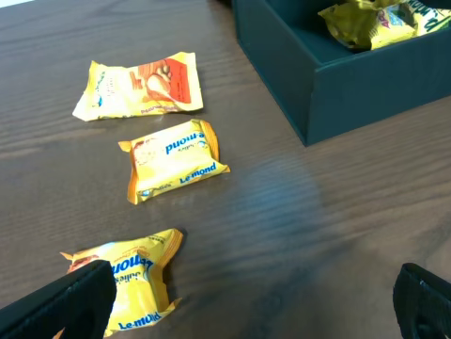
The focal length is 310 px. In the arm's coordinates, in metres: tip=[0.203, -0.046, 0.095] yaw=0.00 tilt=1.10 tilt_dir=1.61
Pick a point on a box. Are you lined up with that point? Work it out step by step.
Box: pixel (338, 88)
Spot straight below the gripper: (263, 335)
Error right in the image ≈ 0.059 m
Error up in the image ≈ 0.148 m
Image right, in the arm's axes = (cos(yaw), sin(yaw)) = (cos(0.00), sin(0.00)) = (1.000, 0.000)
Image up, in the arm's axes = (-sin(yaw), cos(yaw)) = (0.000, 1.000)
Move = error right × image right + error up × image up = 0.059 × (1.000, 0.000) + 0.148 × (0.000, 1.000) = (0.059, 0.148) m
Goal = tip + move = (0.203, -0.046) + (0.059, 0.148) = (0.262, 0.102) m
Distance to move = √(0.059² + 0.148²) = 0.159 m
Lined up (within 0.02 m)? 0.159 ≥ 0.02, so no
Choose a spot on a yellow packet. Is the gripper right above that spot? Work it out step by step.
Yellow packet: pixel (173, 154)
Spot straight below the gripper: (263, 335)
Error right in the image ≈ -0.067 m
Error up in the image ≈ 0.122 m
Image right, in the arm's axes = (cos(yaw), sin(yaw)) = (cos(0.00), sin(0.00)) = (1.000, 0.000)
Image up, in the arm's axes = (-sin(yaw), cos(yaw)) = (0.000, 1.000)
Move = error right × image right + error up × image up = -0.067 × (1.000, 0.000) + 0.122 × (0.000, 1.000) = (-0.067, 0.122) m
Goal = tip + move = (0.203, -0.046) + (-0.067, 0.122) = (0.136, 0.076) m
Distance to move = √((-0.067)² + 0.122²) = 0.139 m
Lined up (within 0.02 m)? 0.139 ≥ 0.02, so no
